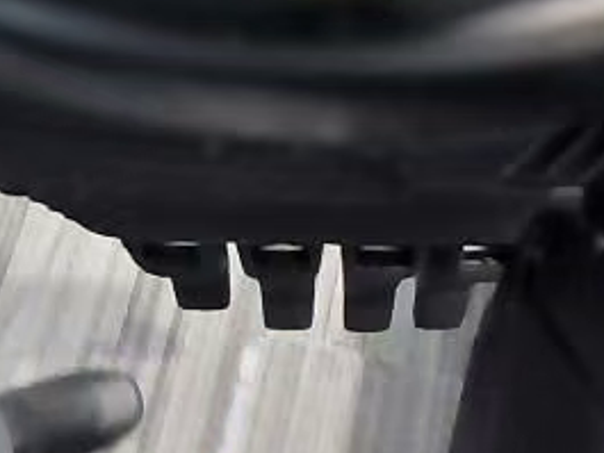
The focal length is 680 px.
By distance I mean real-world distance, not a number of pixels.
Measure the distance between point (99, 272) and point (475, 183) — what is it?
586 mm

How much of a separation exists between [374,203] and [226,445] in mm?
558

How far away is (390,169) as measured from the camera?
0.063m

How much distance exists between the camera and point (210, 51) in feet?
0.170

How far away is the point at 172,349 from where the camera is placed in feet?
1.993

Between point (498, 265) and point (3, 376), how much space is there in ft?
1.836

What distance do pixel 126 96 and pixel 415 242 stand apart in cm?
4.6

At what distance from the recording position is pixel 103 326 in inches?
23.61

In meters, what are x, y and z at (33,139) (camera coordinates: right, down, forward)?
(-0.022, -0.007, 0.060)

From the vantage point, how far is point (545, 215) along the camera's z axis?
0.230 feet

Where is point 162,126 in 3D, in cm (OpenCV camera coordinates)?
(-1.1, -0.8, 5.7)

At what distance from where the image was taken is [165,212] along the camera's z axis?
0.080 m

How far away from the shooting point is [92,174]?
6.7 cm

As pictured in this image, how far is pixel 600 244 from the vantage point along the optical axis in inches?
2.31

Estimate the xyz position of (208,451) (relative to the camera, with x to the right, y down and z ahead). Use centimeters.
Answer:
(-8.4, 20.0, 58.3)

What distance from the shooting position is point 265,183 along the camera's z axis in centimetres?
6.8

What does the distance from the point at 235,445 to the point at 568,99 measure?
0.582 m

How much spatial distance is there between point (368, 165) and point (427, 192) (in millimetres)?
10
